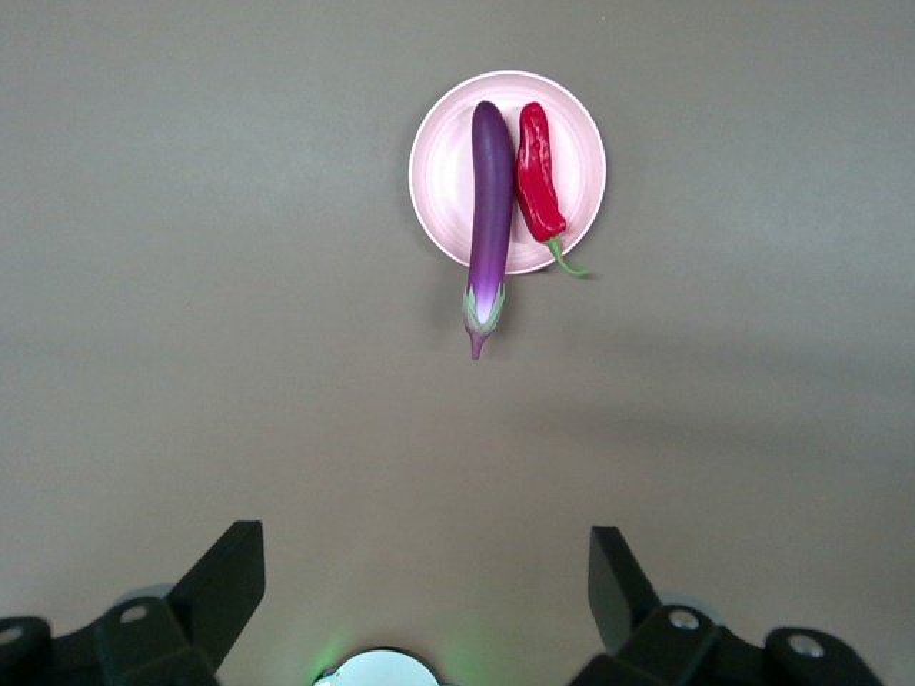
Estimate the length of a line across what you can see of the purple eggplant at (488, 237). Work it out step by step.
Physical size: about 23.1 cm
Opposite edges: (484, 342), (495, 105)
Apparent size = sqrt((495 - 484)^2 + (342 - 105)^2) = 237 px
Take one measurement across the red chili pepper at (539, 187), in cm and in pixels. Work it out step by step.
Physical size: about 15.6 cm
Opposite edges: (520, 113), (560, 266)
Apparent size = sqrt((560 - 520)^2 + (266 - 113)^2) = 158 px
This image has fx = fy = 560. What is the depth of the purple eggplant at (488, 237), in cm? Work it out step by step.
Depth = focal length * physical size / apparent size = 560 * 23.1 / 237 = 54.6 cm
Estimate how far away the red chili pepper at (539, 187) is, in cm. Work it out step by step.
Depth = focal length * physical size / apparent size = 560 * 15.6 / 158 = 55.3 cm
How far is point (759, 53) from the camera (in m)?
0.55
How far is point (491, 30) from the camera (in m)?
0.56
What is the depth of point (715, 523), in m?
0.65
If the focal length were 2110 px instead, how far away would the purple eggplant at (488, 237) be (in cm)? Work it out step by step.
Depth = focal length * physical size / apparent size = 2110 * 23.1 / 237 = 205.7 cm
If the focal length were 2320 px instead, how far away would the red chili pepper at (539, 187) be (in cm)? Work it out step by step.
Depth = focal length * physical size / apparent size = 2320 * 15.6 / 158 = 229.1 cm
